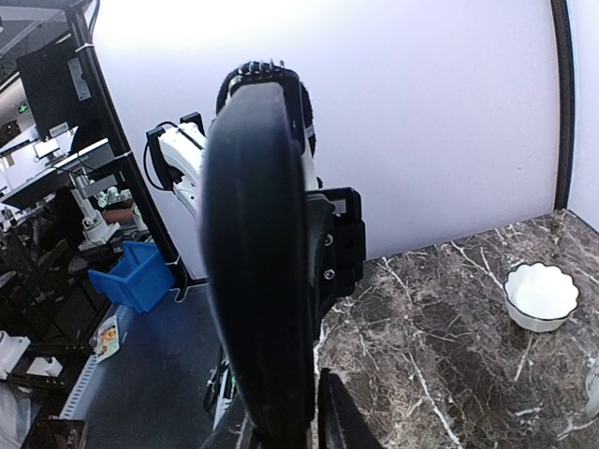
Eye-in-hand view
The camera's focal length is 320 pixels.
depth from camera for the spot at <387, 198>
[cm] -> The z-distance from the camera to the spot at <387, 198> is 66.7 centimetres.
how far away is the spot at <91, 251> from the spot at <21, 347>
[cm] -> The 3D distance between the spot at <21, 347> and the spot at <91, 251> comes to 54.7 centimetres.
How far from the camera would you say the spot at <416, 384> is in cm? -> Relative to the camera, the spot at <416, 384> sits at a depth of 39.8 centimetres.
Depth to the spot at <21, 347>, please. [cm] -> The spot at <21, 347> is at a depth of 62.4 centimetres.
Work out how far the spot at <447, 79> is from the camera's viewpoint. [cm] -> The z-distance from the camera to the spot at <447, 79> is 54.7 centimetres.
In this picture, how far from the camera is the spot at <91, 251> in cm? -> The image puts the spot at <91, 251> at a depth of 111.5 centimetres.
